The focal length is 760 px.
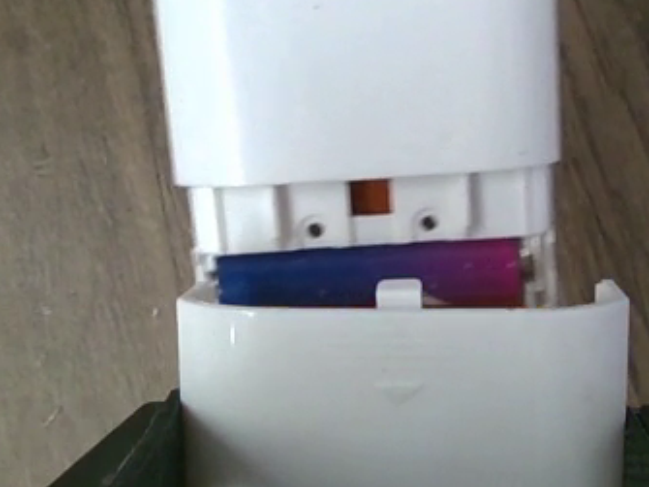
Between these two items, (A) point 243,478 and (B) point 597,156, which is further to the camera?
(B) point 597,156

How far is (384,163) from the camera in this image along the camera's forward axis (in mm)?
94

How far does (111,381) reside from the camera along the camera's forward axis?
0.773ft

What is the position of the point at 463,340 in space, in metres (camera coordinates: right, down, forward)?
(0.016, 0.011, 0.084)

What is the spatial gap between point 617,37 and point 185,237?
14.8cm

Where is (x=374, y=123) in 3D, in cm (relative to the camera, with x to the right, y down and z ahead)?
(0.6, -1.5, 9.4)

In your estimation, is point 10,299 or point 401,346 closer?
point 401,346

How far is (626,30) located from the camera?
0.226 metres

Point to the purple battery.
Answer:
(376, 278)

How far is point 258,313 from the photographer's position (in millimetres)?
87

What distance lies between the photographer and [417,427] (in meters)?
0.087

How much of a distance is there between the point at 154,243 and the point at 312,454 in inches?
6.19

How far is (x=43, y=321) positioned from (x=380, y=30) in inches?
7.01

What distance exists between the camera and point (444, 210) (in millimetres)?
96

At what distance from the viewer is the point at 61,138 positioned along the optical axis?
240 millimetres

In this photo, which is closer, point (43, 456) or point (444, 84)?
point (444, 84)

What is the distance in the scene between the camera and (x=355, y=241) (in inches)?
3.85

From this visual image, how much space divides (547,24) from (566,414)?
0.049m
